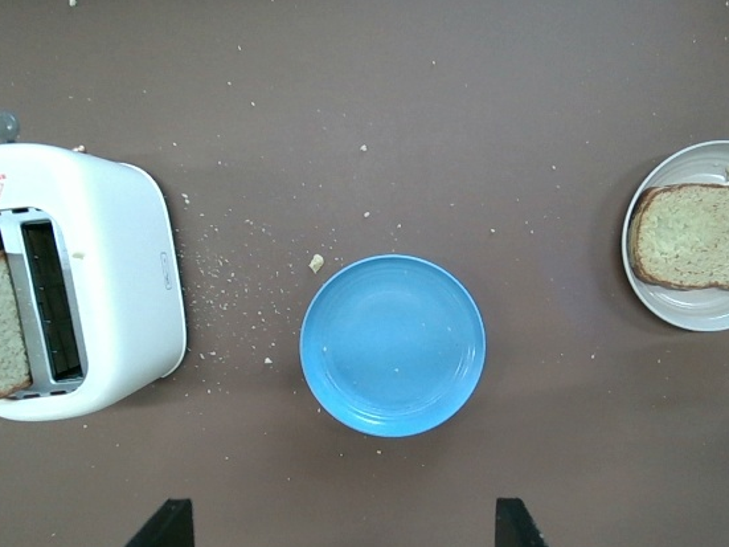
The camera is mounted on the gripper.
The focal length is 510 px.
Question: In the direction the gripper is pointing, how far off is the blue plate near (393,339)? [cm]
Answer: To be level with the blue plate, the gripper must still advance 40.1 cm.

Question: Tell me the up/down offset of the toaster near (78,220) relative to the end effector's line of sight in the wrist image. [cm]
Answer: To line the gripper up with the toaster in its own frame, it must move 11.5 cm up.

Question: Calculate the end-effector-frame translation, excluding approach, that aligns the gripper with the blue plate. [cm]
Answer: To center the blue plate on the tool axis, the gripper moves 2.6 cm right and 0.1 cm up.

Question: By how much, and which way, is the toaster off to the side of the gripper? [cm]
Answer: Relative to the jaws, the side-to-side position of the toaster is 22.2 cm left.

Question: how far in front of the tool tip is the toaster, along the approach
[cm]
Answer: In the gripper's forward direction, the gap from the tips to the toaster measures 23.9 cm.

